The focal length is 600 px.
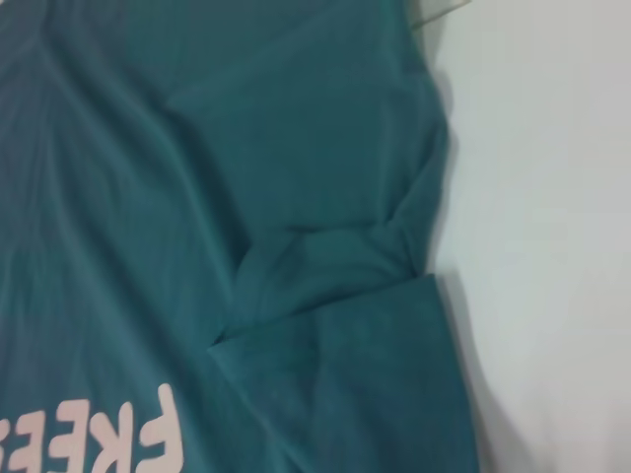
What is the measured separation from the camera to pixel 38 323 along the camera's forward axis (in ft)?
1.357

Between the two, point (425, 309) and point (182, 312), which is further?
point (182, 312)

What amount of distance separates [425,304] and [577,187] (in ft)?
0.252

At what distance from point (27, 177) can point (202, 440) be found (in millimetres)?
309

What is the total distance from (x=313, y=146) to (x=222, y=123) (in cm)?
8.0

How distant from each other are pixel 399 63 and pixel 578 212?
0.409ft

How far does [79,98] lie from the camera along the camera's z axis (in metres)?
0.491

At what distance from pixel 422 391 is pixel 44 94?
0.444 m

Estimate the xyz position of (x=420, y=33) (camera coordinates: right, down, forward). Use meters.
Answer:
(0.052, -0.108, 0.315)

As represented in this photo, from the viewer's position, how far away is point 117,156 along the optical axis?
1.413 feet

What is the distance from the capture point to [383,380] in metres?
0.252

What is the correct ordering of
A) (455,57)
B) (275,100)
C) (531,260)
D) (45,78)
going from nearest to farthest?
1. (531,260)
2. (455,57)
3. (275,100)
4. (45,78)

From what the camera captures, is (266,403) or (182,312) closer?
(266,403)

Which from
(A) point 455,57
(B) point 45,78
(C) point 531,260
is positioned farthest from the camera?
(B) point 45,78

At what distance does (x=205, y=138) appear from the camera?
1.255 feet

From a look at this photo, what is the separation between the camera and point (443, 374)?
0.243 m

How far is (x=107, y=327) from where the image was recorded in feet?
1.214

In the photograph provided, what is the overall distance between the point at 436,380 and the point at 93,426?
0.697 ft

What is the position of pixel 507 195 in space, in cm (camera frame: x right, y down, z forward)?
(8.0, -1.9, 25.6)

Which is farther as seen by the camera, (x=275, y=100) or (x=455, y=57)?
(x=275, y=100)

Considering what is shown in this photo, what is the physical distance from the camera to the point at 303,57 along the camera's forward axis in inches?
14.07

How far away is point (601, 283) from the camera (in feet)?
0.735

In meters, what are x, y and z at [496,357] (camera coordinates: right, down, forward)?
(0.069, 0.046, 0.236)
